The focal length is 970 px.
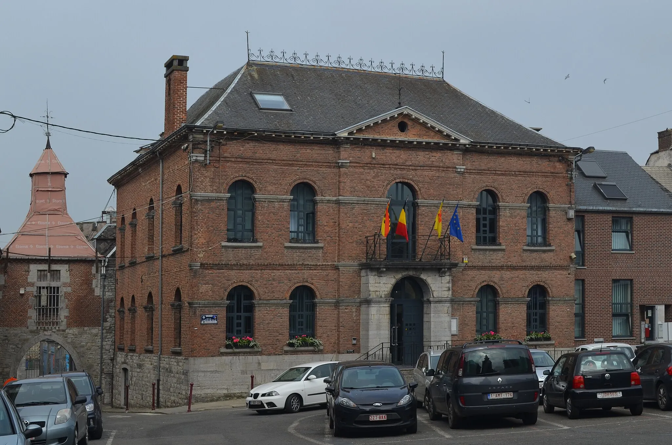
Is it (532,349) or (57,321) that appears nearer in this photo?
(532,349)

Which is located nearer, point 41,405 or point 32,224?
point 41,405

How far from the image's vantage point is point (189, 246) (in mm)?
31844

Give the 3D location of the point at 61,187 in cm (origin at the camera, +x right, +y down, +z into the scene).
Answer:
(-1339, -169, 4744)

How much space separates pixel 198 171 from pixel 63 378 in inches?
538

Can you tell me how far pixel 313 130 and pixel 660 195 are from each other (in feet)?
53.0

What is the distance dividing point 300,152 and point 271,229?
2.76 m

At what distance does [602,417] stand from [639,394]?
0.99m

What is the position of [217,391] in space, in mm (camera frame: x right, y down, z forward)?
(-3803, 5427, 31297)

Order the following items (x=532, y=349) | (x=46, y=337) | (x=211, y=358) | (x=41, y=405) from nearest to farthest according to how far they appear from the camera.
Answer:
(x=41, y=405) → (x=532, y=349) → (x=211, y=358) → (x=46, y=337)

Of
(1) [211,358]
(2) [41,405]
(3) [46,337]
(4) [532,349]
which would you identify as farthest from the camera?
(3) [46,337]

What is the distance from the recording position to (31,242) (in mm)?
44531

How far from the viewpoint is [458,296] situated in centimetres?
3428

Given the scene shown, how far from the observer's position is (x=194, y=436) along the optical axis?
20203 millimetres

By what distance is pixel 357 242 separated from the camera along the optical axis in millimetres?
33125

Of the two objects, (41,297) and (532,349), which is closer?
(532,349)

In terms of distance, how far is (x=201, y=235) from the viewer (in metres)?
31.5

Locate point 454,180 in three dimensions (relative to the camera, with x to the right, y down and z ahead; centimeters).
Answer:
(419, -147, 3447)

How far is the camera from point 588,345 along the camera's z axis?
101 ft

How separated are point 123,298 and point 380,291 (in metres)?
14.3

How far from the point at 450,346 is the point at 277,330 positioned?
20.1 feet

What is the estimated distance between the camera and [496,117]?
37281mm

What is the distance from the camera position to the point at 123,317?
42.2 m
